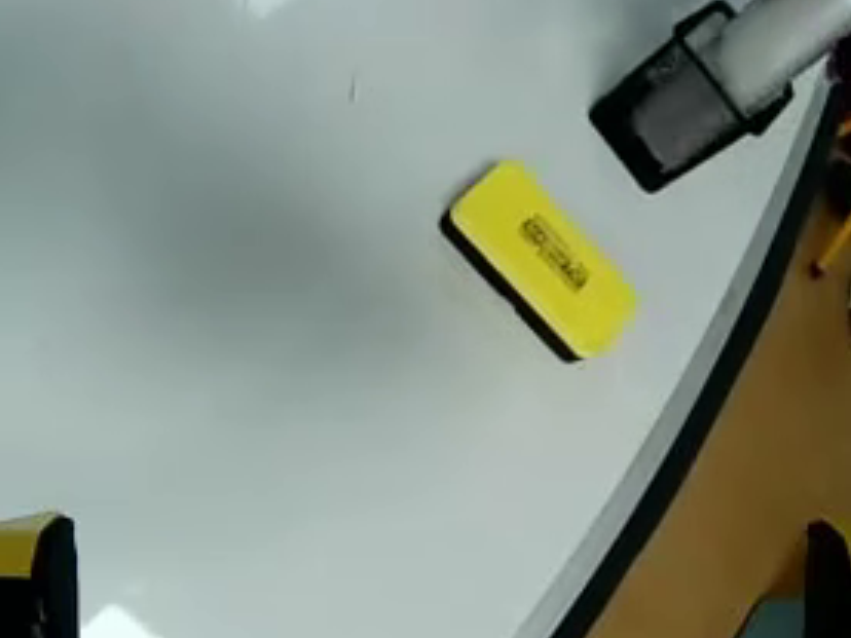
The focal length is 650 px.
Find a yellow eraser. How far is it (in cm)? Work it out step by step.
Position in the image: (504, 220)
Edges: (472, 186), (611, 339)
Size in the image = √((611 − 472)² + (339 − 186)²) = 207 px
Actual size ≈ 10.9 cm
Distance = focal length × actual size / size in the image = 650 × 10.9 / 207 = 34.2 cm
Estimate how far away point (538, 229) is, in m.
0.337
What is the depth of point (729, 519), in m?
1.313
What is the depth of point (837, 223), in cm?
183.4
